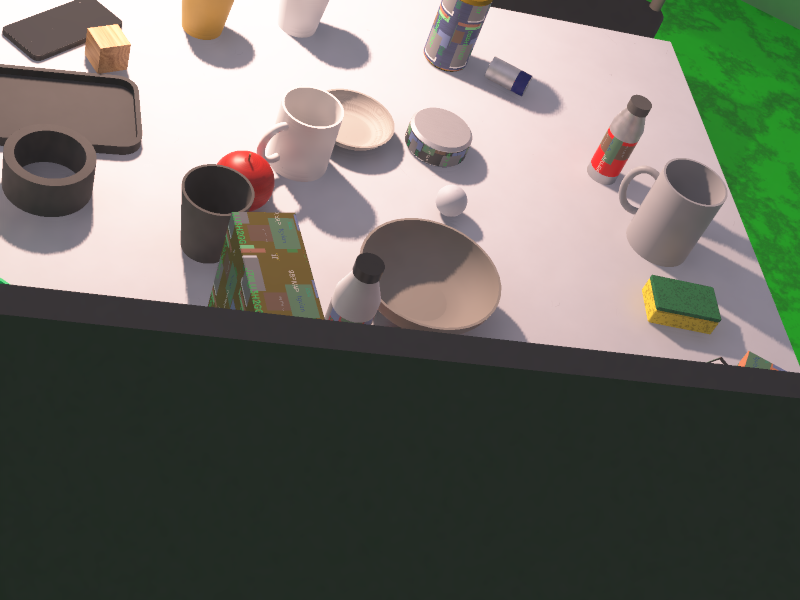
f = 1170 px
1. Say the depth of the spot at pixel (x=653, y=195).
approximately 4.9 feet
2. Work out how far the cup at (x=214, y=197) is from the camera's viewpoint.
approximately 4.3 feet
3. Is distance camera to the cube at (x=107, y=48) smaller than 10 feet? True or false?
true
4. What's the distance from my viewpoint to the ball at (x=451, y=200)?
approximately 4.7 feet
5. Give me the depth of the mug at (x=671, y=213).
approximately 4.8 feet
